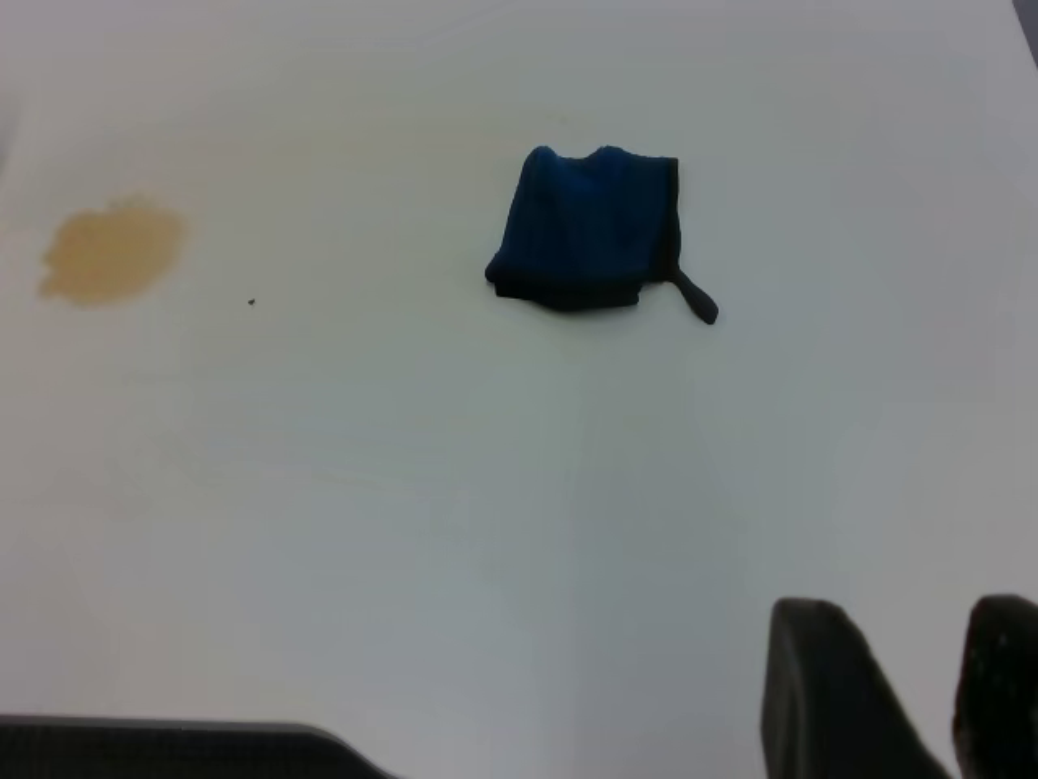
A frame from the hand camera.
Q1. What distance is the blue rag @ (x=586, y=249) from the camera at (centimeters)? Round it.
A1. 59 cm

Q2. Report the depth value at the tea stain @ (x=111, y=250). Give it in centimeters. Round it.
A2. 61 cm

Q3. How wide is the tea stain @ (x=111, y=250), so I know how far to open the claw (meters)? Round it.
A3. 0.09 m

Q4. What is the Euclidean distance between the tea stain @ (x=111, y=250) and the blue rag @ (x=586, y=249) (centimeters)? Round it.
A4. 29 cm

